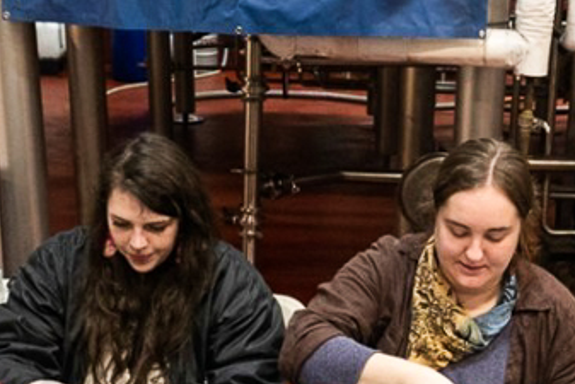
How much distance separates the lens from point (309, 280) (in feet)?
19.0

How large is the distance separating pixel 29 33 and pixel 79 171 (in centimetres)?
148

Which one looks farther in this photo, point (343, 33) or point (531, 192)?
point (343, 33)

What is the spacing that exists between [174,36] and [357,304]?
19.3 feet

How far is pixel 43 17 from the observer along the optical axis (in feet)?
13.4

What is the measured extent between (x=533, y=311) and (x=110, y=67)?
10749 millimetres

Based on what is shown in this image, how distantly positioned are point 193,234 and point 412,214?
155 cm

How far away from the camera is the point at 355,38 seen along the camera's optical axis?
408cm

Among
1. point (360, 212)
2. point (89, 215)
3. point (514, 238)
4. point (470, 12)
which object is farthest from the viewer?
point (360, 212)

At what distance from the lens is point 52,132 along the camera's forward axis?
32.0 feet

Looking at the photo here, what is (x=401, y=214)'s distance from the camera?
464 centimetres

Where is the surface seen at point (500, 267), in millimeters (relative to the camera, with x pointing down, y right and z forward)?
(167, 476, 2216)

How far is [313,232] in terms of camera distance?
6.79 meters

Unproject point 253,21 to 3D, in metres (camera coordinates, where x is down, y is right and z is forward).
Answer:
(-0.65, -0.12, 4.01)

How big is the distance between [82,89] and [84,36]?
285 millimetres

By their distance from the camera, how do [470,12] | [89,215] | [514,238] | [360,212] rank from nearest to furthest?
[514,238], [89,215], [470,12], [360,212]

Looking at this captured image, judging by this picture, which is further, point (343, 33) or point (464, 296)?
point (343, 33)

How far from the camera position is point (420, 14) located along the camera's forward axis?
396cm

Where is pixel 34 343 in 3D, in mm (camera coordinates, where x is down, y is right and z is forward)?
(372, -610, 2519)

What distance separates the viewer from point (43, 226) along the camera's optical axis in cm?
447

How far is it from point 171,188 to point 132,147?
0.17 metres

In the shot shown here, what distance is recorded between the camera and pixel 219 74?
1283 cm

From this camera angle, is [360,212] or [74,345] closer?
[74,345]
